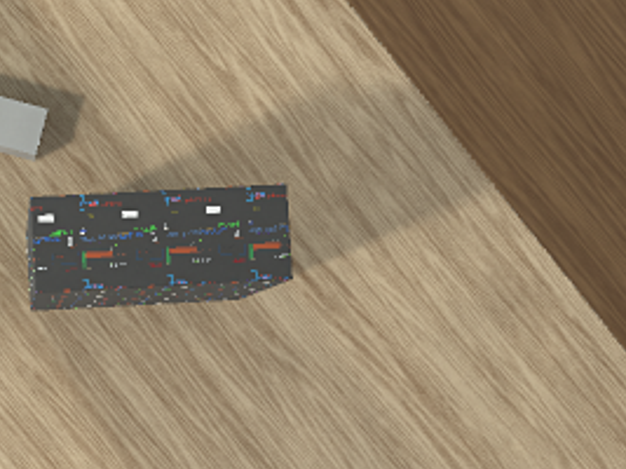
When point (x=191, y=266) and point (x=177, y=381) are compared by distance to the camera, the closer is point (x=191, y=266).
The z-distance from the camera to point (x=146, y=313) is 1029 millimeters.
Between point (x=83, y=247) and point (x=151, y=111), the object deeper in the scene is point (x=151, y=111).
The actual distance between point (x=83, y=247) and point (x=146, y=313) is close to 211 millimeters.
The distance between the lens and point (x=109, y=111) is 1040 millimeters.
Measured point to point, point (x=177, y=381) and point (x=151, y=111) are 209 millimeters apart.
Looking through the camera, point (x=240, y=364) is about 1041 millimeters away.
